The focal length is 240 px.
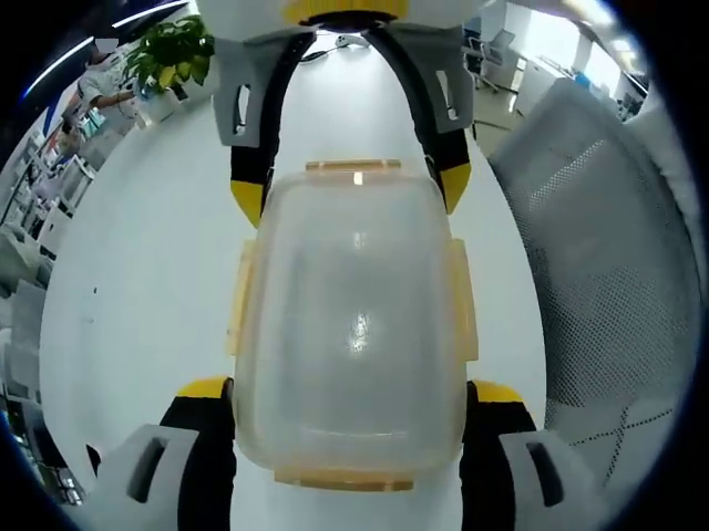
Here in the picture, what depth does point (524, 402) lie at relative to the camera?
0.133 m

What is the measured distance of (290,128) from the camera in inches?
11.18

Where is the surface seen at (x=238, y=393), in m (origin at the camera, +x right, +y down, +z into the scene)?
(-0.053, 0.057, 0.092)

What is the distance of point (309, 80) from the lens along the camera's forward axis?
37.7 centimetres

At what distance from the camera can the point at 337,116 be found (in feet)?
0.947

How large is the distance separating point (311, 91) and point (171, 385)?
1.648ft

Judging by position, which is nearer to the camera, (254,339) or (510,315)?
(254,339)

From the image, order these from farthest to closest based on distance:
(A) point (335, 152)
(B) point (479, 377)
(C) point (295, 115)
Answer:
(C) point (295, 115) > (A) point (335, 152) > (B) point (479, 377)

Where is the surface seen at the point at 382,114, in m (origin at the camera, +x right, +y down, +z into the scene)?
(0.047, -0.236, 0.287)

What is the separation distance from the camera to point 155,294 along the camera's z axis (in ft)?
0.636

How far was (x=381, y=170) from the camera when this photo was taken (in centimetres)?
13.0

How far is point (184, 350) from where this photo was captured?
16.9 cm

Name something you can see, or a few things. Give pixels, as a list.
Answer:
- potted plant (172, 50)
- white table (144, 288)
- container (352, 332)

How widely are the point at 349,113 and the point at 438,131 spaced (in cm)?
26.7

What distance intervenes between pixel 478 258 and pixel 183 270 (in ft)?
0.955

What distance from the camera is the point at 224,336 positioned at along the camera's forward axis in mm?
173

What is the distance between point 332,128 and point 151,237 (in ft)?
0.954
